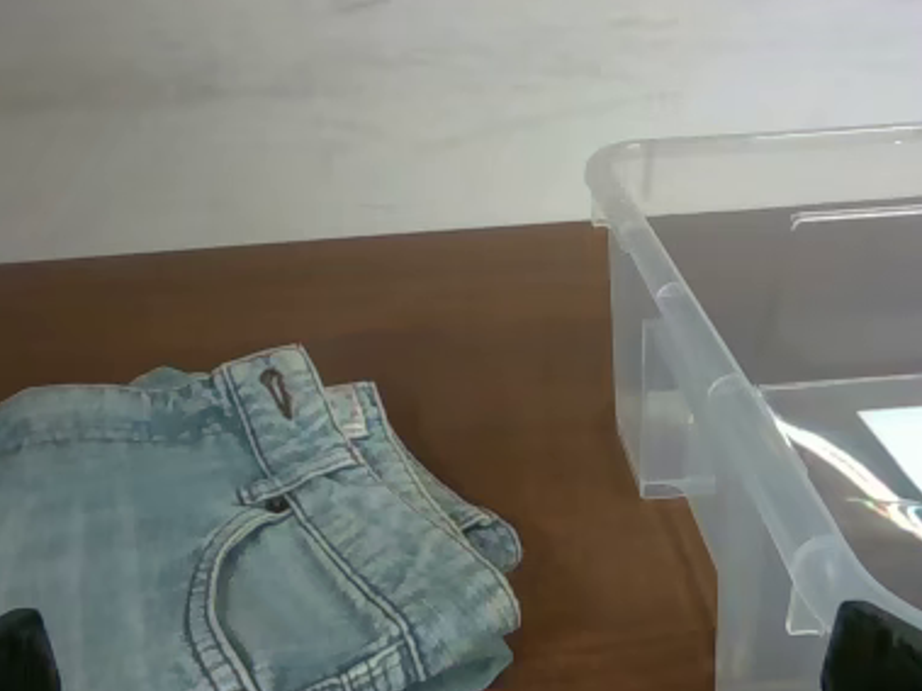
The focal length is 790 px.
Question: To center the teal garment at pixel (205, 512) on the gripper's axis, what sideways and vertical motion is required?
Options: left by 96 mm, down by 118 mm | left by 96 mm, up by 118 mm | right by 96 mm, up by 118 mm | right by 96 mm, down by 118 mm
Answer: left by 96 mm, down by 118 mm

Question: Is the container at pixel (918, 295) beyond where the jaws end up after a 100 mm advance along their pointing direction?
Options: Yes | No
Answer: Yes

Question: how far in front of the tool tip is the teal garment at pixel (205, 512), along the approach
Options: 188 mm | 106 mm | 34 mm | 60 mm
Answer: 188 mm

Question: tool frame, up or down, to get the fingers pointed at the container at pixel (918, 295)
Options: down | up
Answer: down

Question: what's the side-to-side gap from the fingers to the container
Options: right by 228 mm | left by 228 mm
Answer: right by 228 mm

